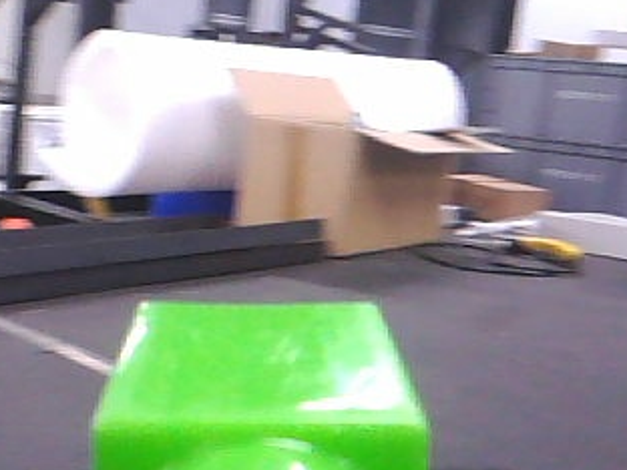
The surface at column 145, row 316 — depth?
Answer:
Close to 13 cm.
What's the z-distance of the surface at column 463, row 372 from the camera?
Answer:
The depth is 115 cm.
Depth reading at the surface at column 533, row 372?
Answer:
118 cm from the camera.
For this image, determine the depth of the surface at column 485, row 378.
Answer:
113 cm or so.
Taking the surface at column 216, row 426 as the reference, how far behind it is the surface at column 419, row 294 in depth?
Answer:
Looks like 143 cm.
